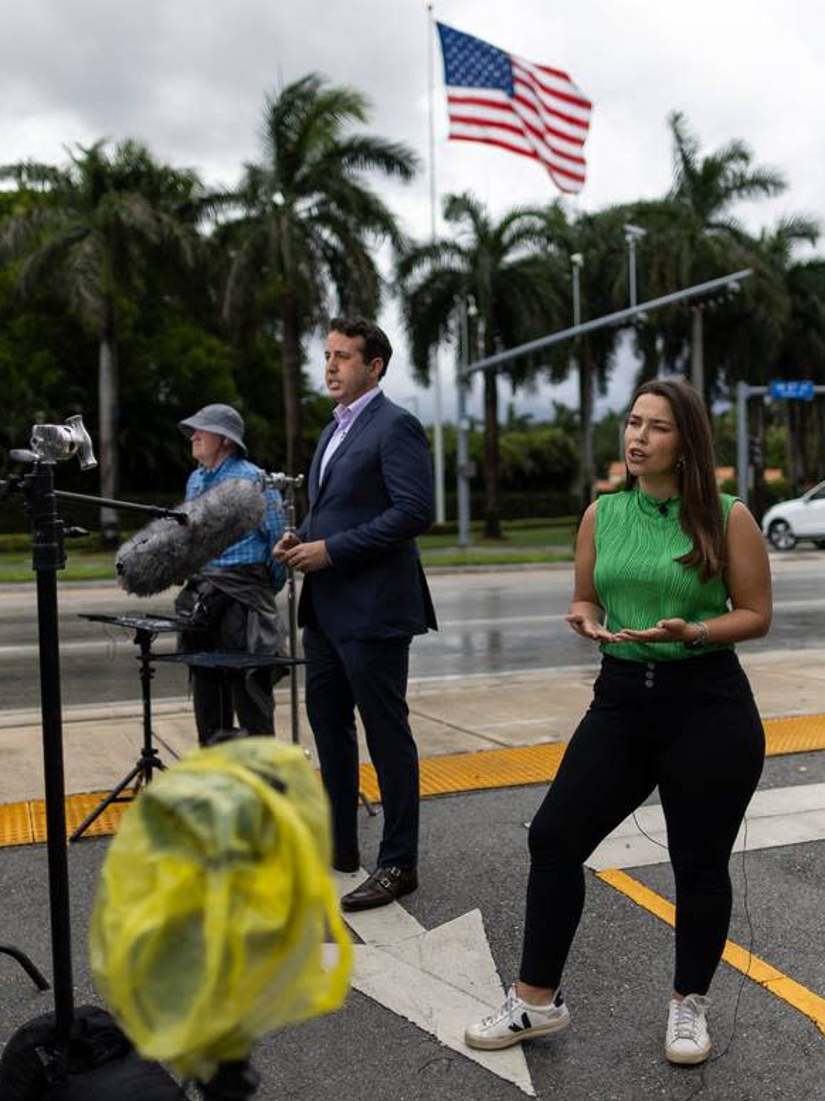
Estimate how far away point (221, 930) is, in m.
1.228
